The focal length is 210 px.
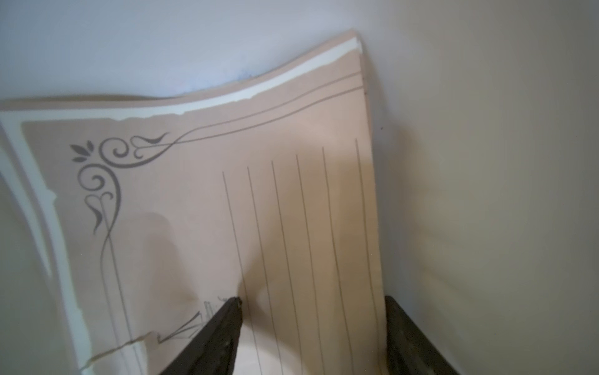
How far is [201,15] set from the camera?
0.090m

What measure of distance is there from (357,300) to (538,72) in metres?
0.120

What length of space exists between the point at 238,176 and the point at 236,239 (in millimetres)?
26

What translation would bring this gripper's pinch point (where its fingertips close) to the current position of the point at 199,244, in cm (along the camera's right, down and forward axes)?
(-4.9, -2.7, 0.0)

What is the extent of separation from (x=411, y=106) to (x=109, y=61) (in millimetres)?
133

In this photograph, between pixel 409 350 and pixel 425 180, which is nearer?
pixel 409 350

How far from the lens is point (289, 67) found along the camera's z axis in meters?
0.089

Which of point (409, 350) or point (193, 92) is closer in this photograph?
point (409, 350)

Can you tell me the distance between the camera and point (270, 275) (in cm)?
9.4

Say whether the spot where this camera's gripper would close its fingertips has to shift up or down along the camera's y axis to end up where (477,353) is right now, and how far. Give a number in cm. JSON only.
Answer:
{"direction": "down", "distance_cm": 2.0}

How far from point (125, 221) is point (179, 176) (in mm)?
32

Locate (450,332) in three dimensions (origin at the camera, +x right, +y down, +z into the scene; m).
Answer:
(0.066, 0.062, 0.097)

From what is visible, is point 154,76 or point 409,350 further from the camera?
point 154,76

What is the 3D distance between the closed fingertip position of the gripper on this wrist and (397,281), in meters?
0.042

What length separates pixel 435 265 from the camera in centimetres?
9.5

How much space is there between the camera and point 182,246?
9.6cm

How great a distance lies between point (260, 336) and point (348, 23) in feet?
0.440

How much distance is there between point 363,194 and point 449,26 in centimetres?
7.7

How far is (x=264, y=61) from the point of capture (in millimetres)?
91

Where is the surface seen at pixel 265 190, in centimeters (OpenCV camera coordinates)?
(-1.8, 0.1, 9.2)

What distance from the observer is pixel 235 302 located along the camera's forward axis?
0.302 feet

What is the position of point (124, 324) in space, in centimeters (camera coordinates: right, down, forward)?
(-8.6, 6.0, 9.9)

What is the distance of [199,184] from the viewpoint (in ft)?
0.307

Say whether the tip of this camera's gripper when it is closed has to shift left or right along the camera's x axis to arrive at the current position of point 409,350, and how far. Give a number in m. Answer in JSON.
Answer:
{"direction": "right", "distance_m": 0.032}

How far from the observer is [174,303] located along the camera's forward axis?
9.9 cm
